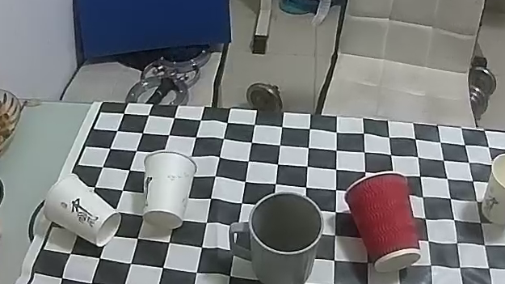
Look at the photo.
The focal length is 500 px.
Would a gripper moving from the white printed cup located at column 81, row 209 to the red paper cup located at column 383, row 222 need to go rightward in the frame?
Yes.
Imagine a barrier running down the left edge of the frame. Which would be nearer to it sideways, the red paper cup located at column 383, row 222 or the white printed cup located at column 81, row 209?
The white printed cup.
